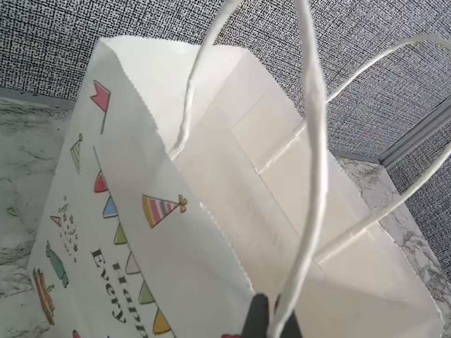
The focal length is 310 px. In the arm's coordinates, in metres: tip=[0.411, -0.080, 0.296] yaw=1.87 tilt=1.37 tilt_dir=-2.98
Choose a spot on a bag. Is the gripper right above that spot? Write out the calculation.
Bag: pixel (162, 236)
Where the gripper would land: (257, 311)
Gap right in the image ≈ -0.022 m
Gap up in the image ≈ 0.038 m
Image right, in the arm's axes = (cos(yaw), sin(yaw)) = (cos(1.87), sin(1.87)) = (-0.295, 0.956)
Image up, in the arm's axes = (-sin(yaw), cos(yaw)) = (-0.956, -0.295)
Move = gap right * image right + gap up * image up = -0.022 * (-0.295, 0.956) + 0.038 * (-0.956, -0.295) = (-0.030, -0.032) m
Target = tip + move = (0.411, -0.080) + (-0.030, -0.032) = (0.381, -0.112) m
Length of the move = sqrt((-0.030)^2 + (-0.032)^2) = 0.044 m
Lined up (within 0.02 m)? 0.044 >= 0.02, so no
